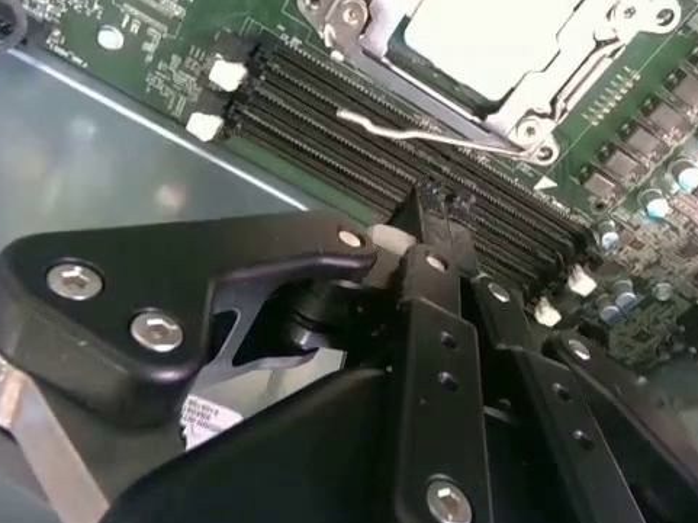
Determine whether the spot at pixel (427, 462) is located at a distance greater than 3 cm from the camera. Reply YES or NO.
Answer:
YES
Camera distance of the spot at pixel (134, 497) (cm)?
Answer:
5.7 cm
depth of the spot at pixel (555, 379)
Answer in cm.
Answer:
9.3 cm
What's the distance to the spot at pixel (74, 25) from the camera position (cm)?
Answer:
19.4 cm
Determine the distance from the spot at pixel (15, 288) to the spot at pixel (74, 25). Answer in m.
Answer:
0.158 m
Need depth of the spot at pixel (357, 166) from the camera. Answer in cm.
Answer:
20.9 cm
